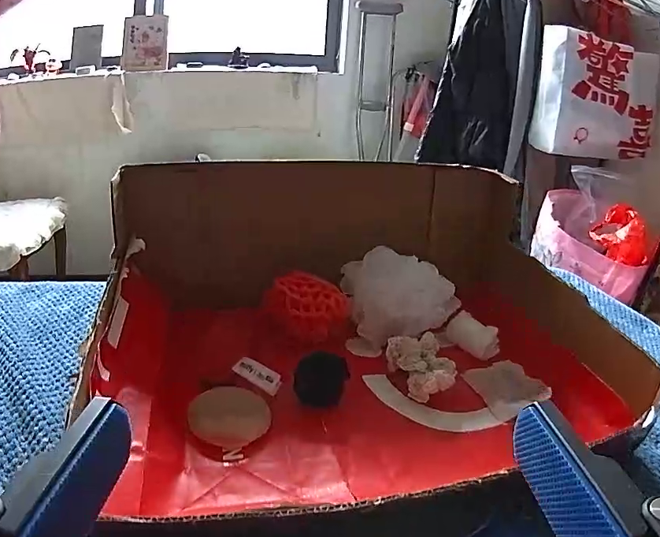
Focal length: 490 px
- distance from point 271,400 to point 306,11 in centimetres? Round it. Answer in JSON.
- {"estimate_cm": 191}
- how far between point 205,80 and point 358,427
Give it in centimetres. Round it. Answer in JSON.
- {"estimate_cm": 176}
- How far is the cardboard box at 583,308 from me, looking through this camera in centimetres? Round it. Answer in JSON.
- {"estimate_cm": 34}
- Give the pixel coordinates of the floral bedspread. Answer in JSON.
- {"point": null}
